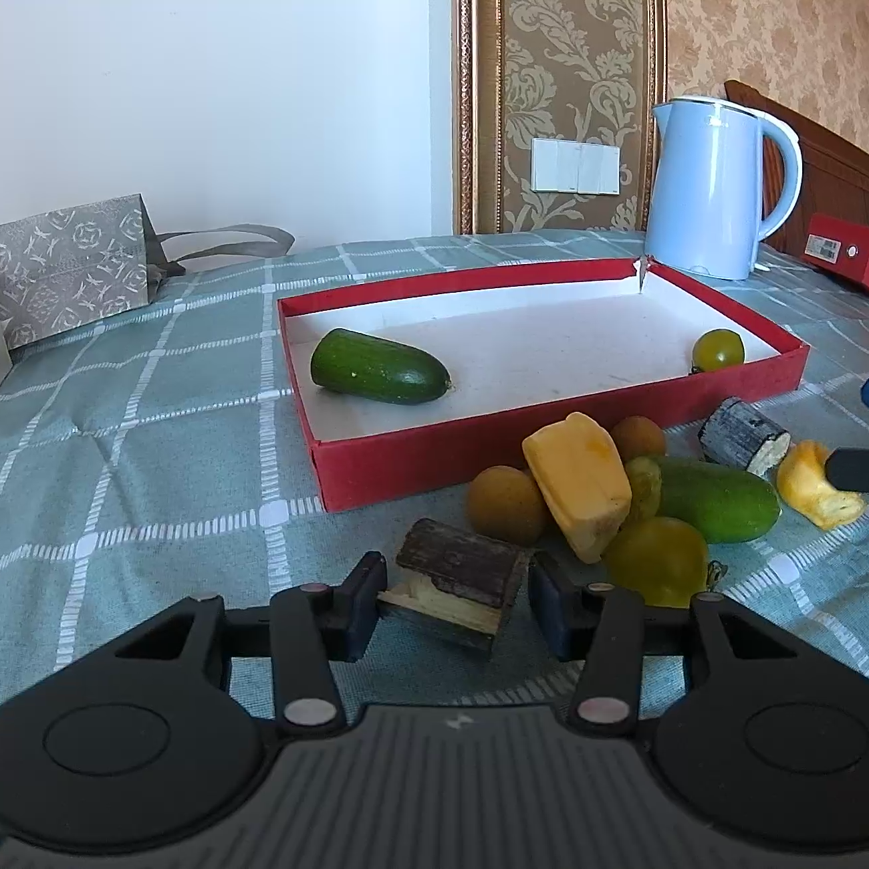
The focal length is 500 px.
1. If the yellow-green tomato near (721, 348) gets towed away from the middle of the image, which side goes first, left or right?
right
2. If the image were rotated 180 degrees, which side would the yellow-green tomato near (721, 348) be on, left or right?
left
